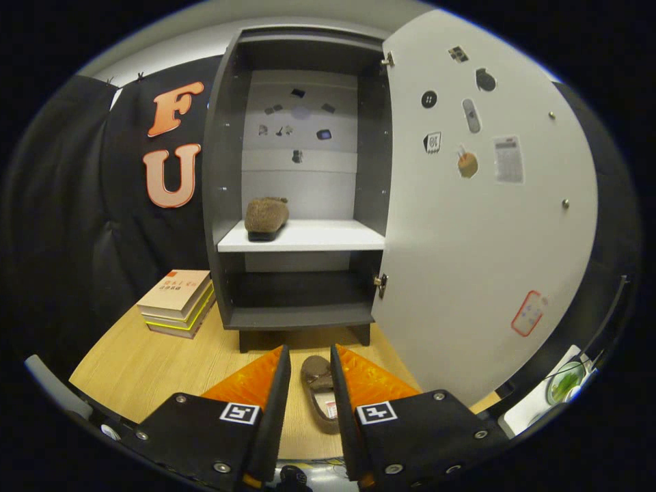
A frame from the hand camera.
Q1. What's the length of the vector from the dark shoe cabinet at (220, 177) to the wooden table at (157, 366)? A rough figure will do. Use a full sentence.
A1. Going straight from the dark shoe cabinet at (220, 177) to the wooden table at (157, 366) covers 20 inches.

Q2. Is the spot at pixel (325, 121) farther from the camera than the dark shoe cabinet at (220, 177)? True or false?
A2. true

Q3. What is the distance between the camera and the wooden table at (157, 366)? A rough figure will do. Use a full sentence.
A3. The depth of the wooden table at (157, 366) is 13 inches.

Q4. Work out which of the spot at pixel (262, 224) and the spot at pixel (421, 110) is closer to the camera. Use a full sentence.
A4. Of the two, the spot at pixel (262, 224) and the spot at pixel (421, 110), the one nearest the camera is the spot at pixel (421, 110).

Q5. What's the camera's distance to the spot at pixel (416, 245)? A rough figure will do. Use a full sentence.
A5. The range from the camera to the spot at pixel (416, 245) is 13 inches.

